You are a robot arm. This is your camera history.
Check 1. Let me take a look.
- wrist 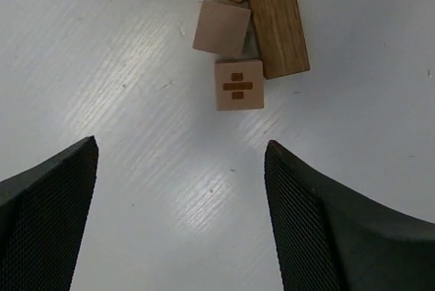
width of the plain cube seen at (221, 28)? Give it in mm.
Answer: 31 millimeters
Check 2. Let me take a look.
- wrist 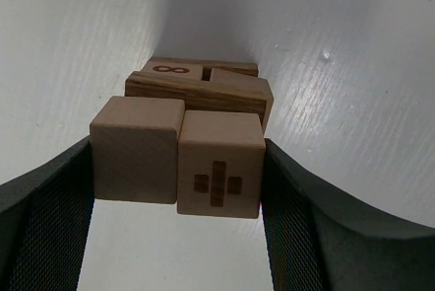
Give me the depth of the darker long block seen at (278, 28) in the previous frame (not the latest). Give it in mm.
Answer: 247 millimeters
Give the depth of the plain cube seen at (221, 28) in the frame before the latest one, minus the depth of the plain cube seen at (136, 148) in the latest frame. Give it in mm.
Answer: 104 millimeters
